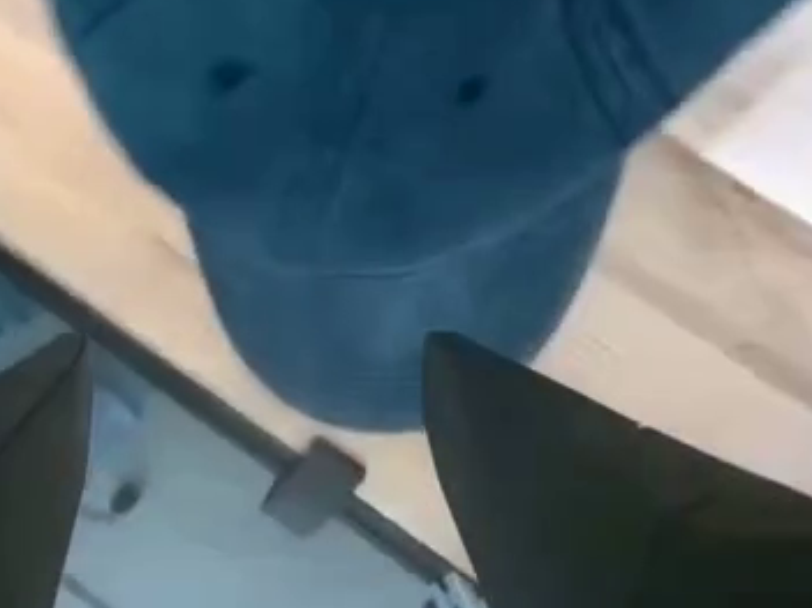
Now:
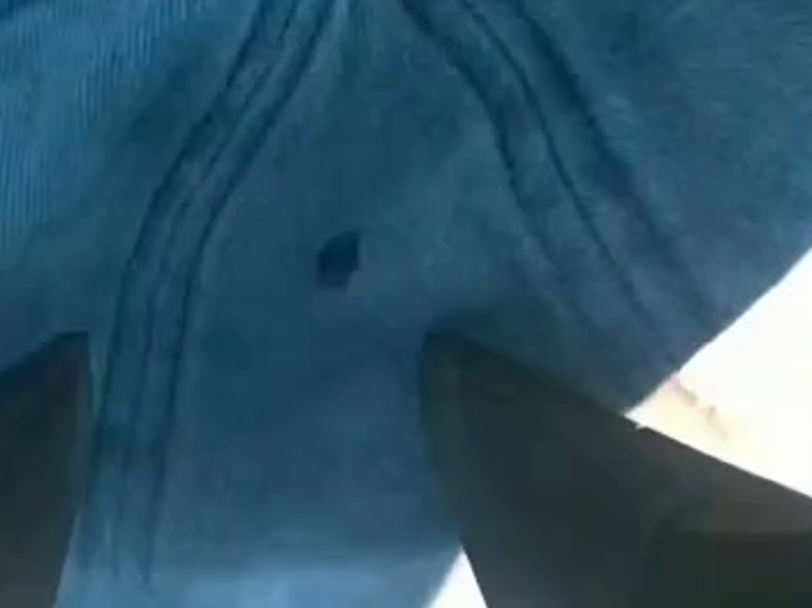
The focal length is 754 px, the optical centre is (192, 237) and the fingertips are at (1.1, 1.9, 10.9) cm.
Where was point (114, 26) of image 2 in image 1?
out of view
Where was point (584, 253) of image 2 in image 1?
[602, 67]
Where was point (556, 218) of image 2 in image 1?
[588, 49]
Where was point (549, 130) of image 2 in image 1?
out of view
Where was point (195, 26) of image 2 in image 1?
out of view
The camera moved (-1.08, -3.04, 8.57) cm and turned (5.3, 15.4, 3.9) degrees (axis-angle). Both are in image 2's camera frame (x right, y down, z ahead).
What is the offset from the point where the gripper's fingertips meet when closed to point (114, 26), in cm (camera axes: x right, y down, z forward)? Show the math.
In image 1: out of view, so can't triangulate
Estimated depth ≈ 9.9 cm
Right of the camera = (x - centre x) × depth / focal length = (114 - 192) × 9.9 / 754 = -1.0 cm
Down from the camera = (y - centre y) × depth / focal length = (26 - 237) × 9.9 / 754 = -2.8 cm
From the fingertips = (right, down, depth) - fingertips = (-1.0, -2.8, 9.9) - (1.1, 1.9, 10.9) = (-2.1, -4.7, -1.0) cm
Would the fingertips close on that exact spot? no
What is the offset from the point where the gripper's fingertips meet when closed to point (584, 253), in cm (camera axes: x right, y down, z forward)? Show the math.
In image 1: (602, 67)
Lens distortion: small
Without the rotation = (602, 67) rotated by (-5.3, -15.4, -3.9) degrees = (355, 134)
Disparity in x = 355 - 584 = -229 px
Pixels from centre = 355 - 192 = 163 px
Depth = (focal length × move right - pixels from centre × move ahead) / disparity = (754 × (-1.08) - 163 × 8.57) / (-229) = (-814.32 - 1396.91) / (-229) = -2211.23 / (-229) = 9.7 cm
Right of the camera = (x - centre x) × depth / focal length = (584 - 192) × 9.7 / 754 = 5.0 cm
Down from the camera = (y - centre y) × depth / focal length = (253 - 237) × 9.7 / 754 = 0.2 cm
From the fingertips = (right, down, depth) - fingertips = (5.0, 0.2, 9.7) - (1.1, 1.9, 10.9) = (3.9, -1.7, -1.2) cm
Would the fingertips close on that exact spot? no
